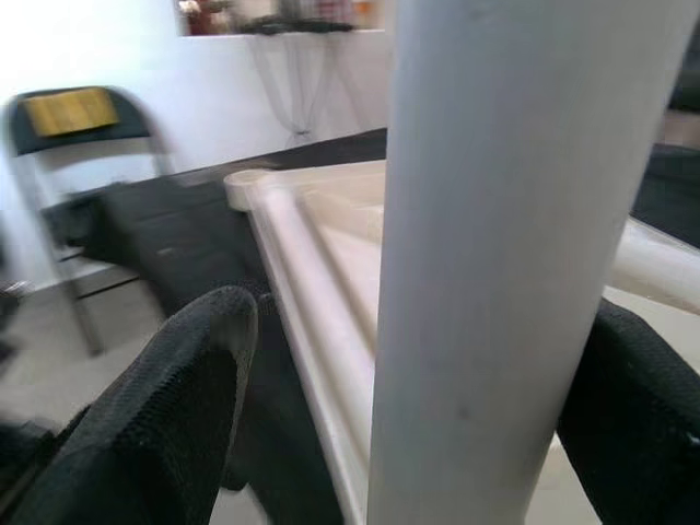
Verify: the point at (173, 376) has smaller depth from the camera than the point at (338, 225). Return JSON. -> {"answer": true}
Which is closer to where the photo was taken from, the point at (261, 199) or the point at (150, 434)? Return JSON. -> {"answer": "point at (150, 434)"}
Determine whether the point at (295, 245) or the point at (471, 168) is closer to the camera. Return JSON. -> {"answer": "point at (471, 168)"}
In this picture, how far from the camera is the point at (235, 273) in centimeters? Return JSON. -> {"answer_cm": 40.2}
How much is the distance from the point at (295, 245) to the point at (235, 273) in centimeters? Return JSON. -> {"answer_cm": 7.5}
